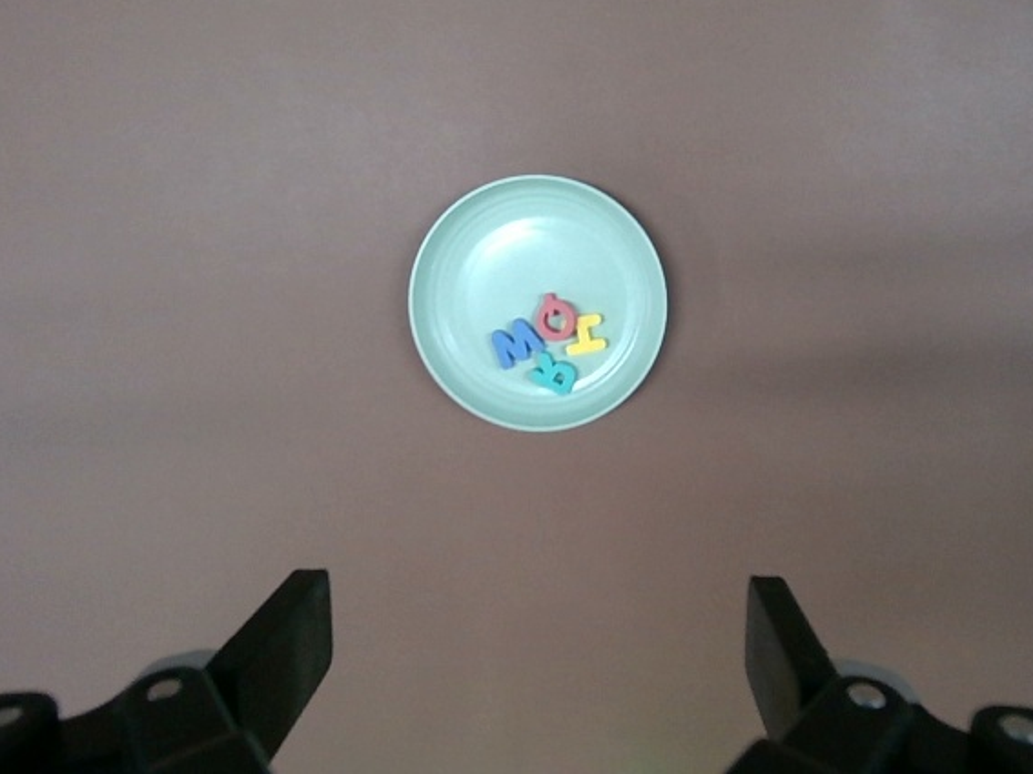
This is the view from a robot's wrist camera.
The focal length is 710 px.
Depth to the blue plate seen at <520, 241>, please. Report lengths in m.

0.55

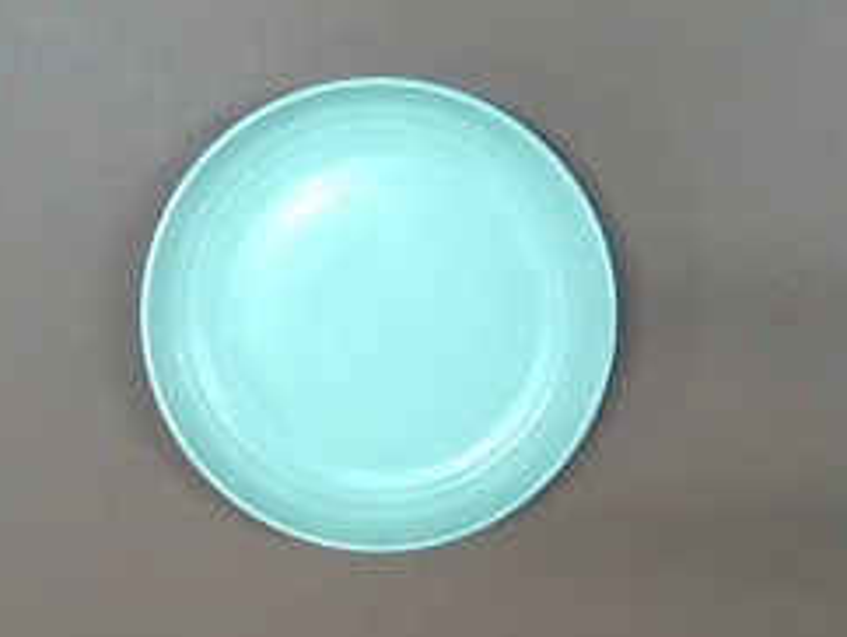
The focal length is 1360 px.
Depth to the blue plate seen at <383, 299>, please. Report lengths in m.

0.58

